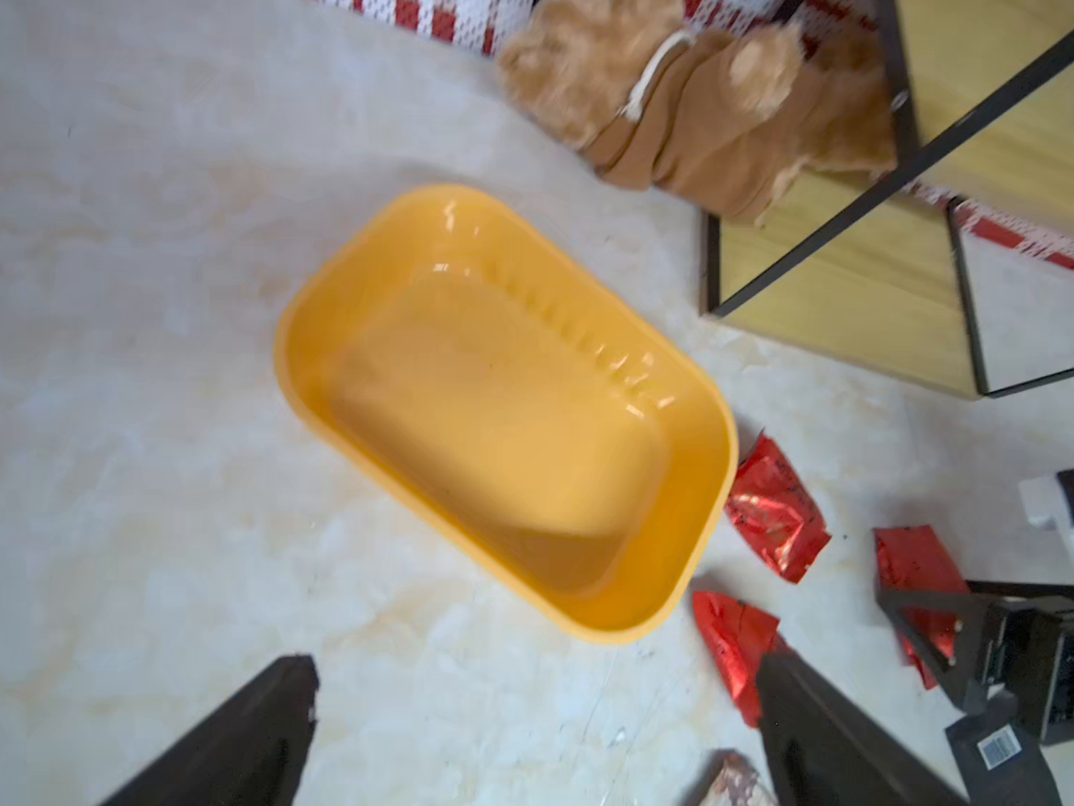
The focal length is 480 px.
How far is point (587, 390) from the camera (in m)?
0.336
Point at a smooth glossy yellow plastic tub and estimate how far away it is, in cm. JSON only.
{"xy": [472, 369], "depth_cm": 31.8}
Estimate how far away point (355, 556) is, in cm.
27.3
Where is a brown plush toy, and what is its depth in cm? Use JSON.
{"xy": [704, 115], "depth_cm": 30.1}
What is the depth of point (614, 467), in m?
0.327
